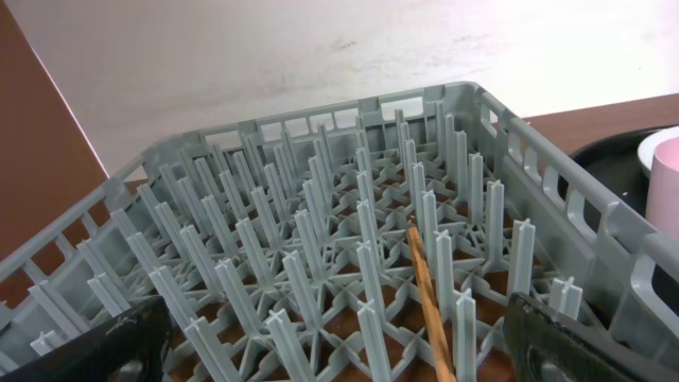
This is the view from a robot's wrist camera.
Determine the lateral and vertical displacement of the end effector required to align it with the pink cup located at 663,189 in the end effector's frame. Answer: right by 246 millimetres / down by 40 millimetres
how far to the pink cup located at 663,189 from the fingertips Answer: 298 millimetres
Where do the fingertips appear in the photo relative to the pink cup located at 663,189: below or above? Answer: below
